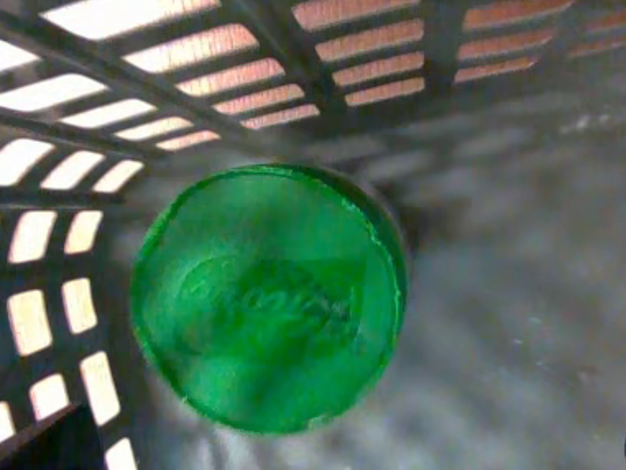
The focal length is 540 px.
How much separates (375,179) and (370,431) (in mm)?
98

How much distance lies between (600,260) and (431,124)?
0.080 meters

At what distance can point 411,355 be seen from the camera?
0.202m

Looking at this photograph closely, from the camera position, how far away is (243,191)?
0.125 metres

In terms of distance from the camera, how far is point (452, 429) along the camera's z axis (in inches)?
7.90

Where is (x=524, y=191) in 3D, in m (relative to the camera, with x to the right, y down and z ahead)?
(0.078, -0.016, 0.191)

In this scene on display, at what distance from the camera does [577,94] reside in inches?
7.33

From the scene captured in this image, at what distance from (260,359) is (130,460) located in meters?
0.119

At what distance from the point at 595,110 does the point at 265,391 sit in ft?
0.500

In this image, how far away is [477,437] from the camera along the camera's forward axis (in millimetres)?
199

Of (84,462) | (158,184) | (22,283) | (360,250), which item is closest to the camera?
(84,462)

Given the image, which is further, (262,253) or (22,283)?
(22,283)

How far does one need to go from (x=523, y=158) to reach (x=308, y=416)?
0.125 metres

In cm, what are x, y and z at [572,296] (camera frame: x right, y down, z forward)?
(9.6, 2.3, 18.9)

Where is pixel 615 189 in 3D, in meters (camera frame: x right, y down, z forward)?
(0.111, -0.017, 0.185)

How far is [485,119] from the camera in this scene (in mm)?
193

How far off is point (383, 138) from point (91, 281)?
12.3cm

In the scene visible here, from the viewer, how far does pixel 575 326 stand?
0.189 metres

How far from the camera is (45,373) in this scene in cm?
18.4

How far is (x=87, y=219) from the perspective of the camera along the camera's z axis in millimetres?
204

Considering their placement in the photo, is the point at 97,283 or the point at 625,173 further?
the point at 97,283

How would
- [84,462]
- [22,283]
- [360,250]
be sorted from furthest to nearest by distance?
[22,283]
[360,250]
[84,462]

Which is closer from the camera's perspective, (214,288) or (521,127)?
(214,288)
